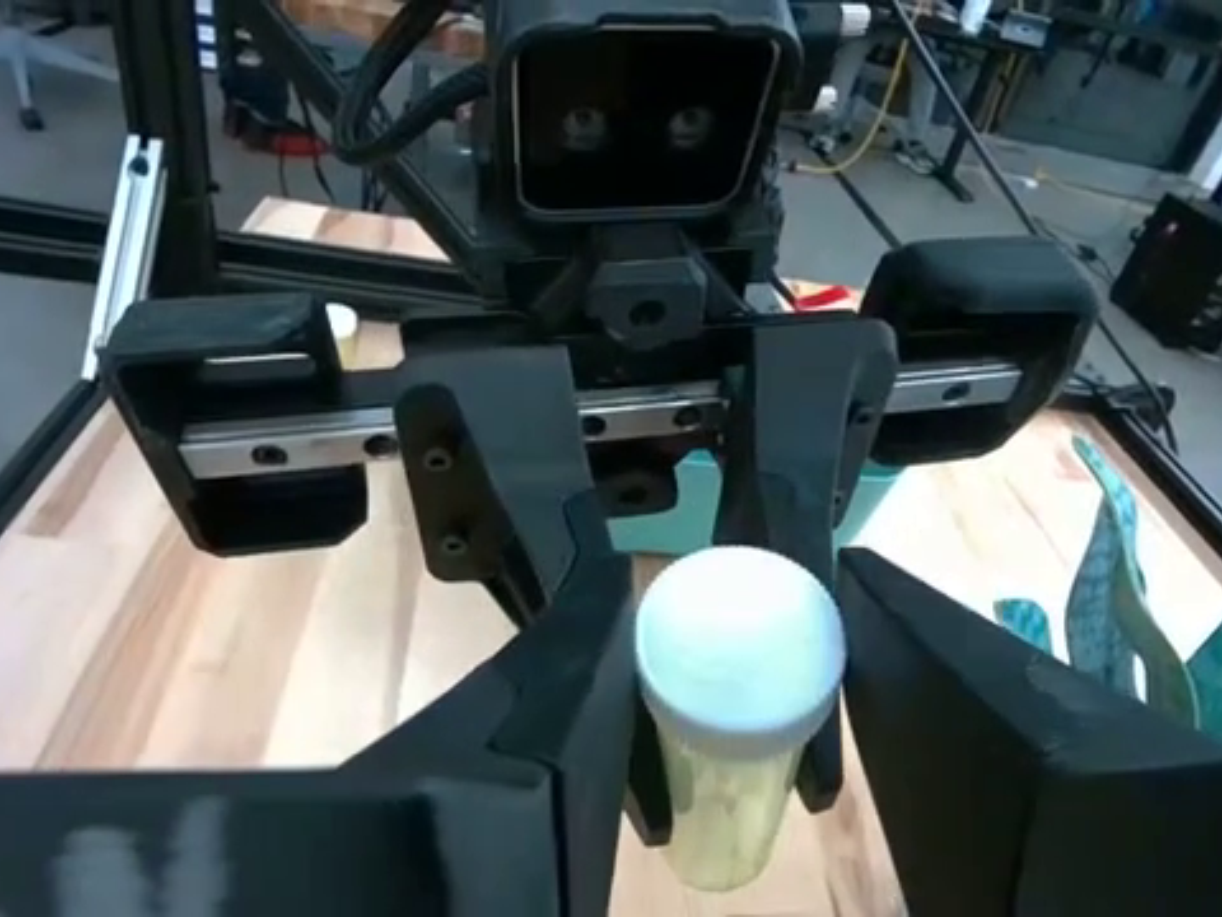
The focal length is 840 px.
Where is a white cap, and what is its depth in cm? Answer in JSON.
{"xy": [742, 645], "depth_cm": 9.7}
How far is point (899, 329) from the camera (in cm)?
17.6
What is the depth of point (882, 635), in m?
0.086
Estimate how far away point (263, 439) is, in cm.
15.1
